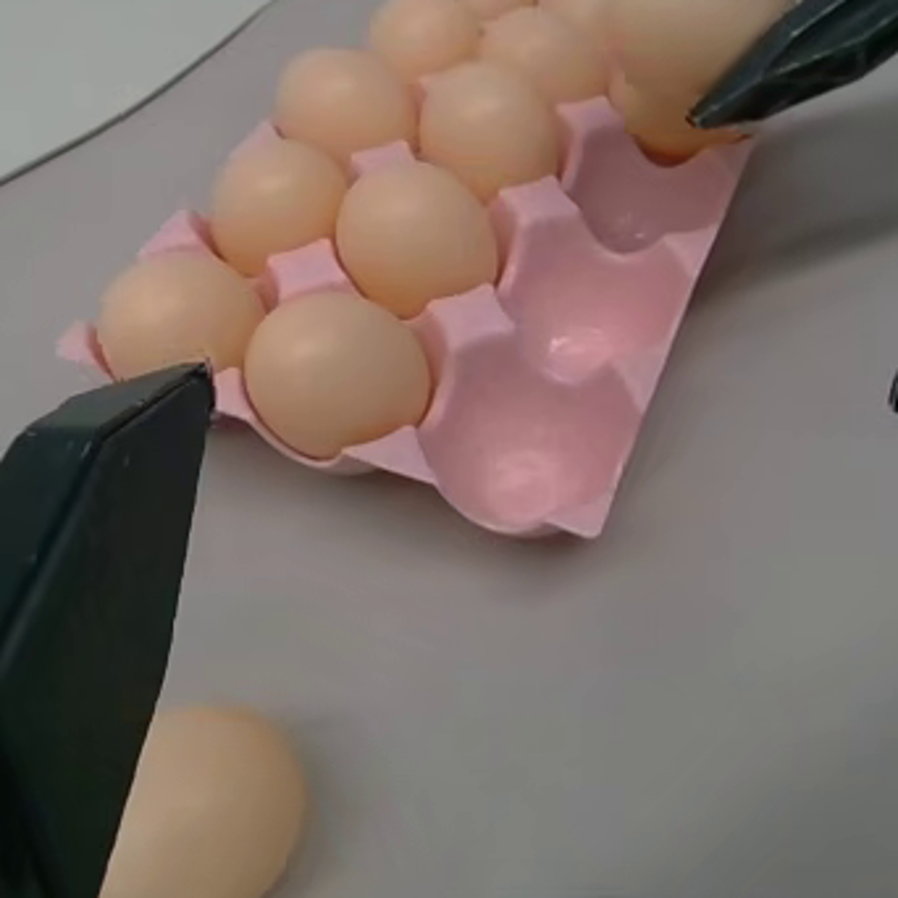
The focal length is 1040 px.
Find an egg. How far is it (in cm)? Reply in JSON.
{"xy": [337, 371], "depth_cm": 22.3}
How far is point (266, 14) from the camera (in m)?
0.422
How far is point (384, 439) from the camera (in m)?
0.221
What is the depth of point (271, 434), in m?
0.230
